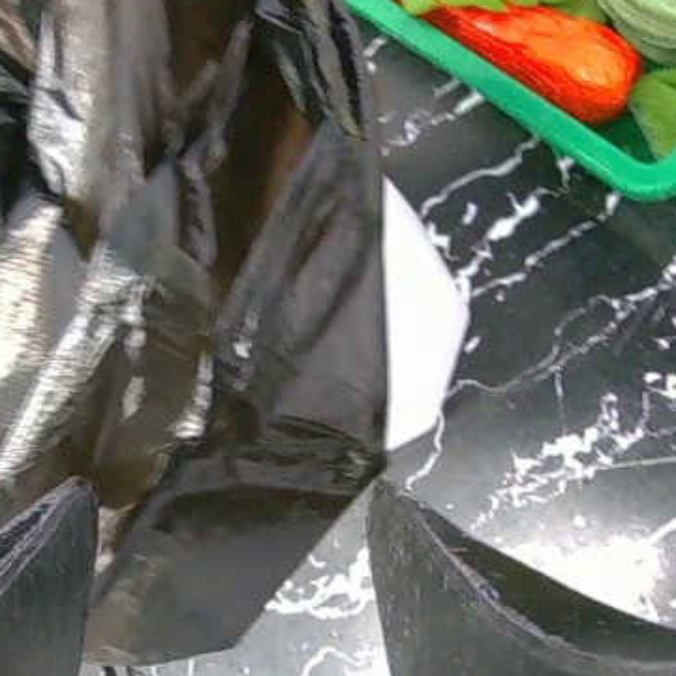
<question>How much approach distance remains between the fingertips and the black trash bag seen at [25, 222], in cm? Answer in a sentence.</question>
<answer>Along the gripper's pointing direction, the black trash bag seen at [25, 222] lies ahead of the fingertips by 5.5cm.</answer>
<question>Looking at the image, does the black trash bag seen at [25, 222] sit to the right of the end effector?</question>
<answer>No.</answer>
